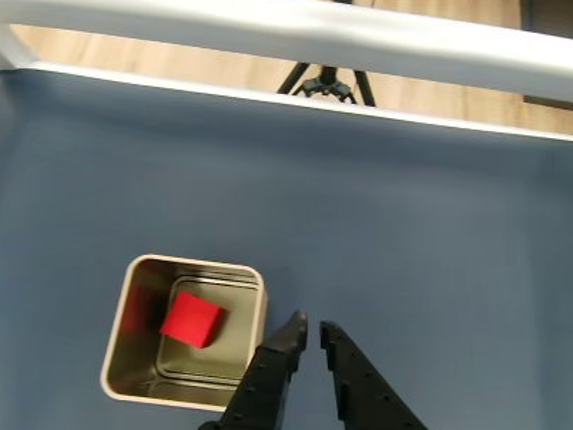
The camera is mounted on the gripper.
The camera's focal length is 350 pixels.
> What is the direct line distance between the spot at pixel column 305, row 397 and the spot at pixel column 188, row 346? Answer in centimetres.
9.9 cm
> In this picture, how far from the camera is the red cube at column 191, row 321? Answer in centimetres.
26.1 cm
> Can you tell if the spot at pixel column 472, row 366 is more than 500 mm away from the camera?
no
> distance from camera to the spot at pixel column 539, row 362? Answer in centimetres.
26.7 cm
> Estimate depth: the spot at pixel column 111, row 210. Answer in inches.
12.6 in
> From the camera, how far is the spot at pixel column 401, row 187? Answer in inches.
13.1 in
